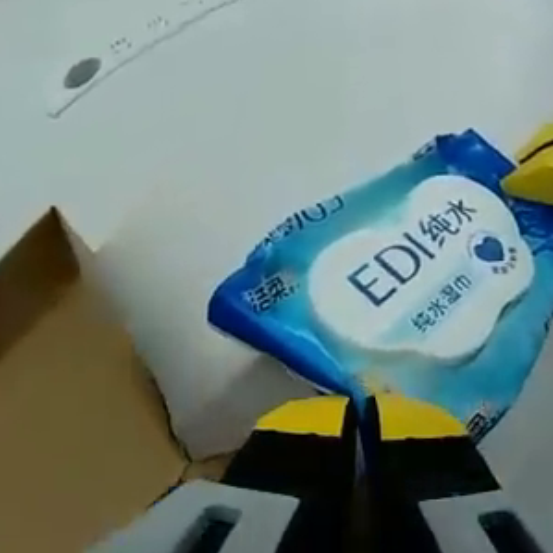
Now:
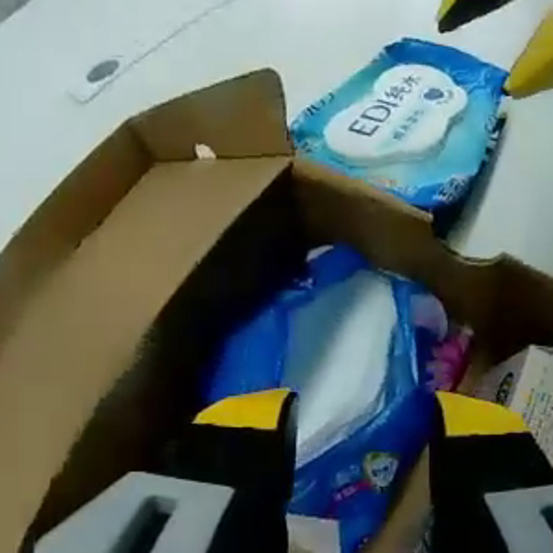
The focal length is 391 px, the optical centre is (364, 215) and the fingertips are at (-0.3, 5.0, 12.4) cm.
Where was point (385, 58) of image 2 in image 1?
[433, 154]
